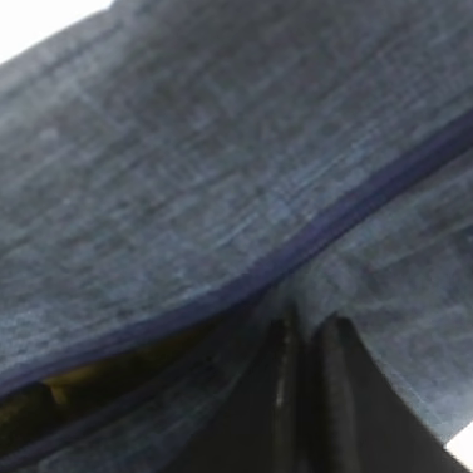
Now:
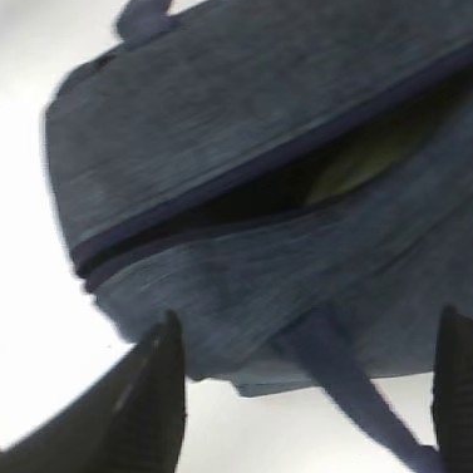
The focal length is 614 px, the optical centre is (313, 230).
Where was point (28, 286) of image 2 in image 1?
out of view
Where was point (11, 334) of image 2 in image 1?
out of view
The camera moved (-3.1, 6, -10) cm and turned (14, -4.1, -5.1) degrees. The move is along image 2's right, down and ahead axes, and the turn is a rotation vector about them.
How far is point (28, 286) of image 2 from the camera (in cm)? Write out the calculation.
Match in image 1: out of view, so can't triangulate
Depth ≈ 39.3 cm
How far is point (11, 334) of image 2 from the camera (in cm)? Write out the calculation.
Match in image 1: out of view, so can't triangulate
Depth ≈ 38.4 cm
